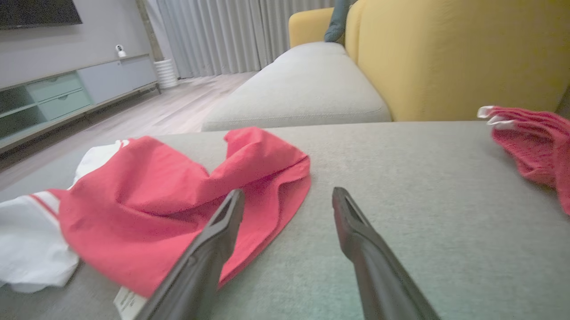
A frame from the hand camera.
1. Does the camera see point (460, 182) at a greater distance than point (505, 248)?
yes
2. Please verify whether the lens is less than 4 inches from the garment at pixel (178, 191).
no
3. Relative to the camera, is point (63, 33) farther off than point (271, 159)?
yes
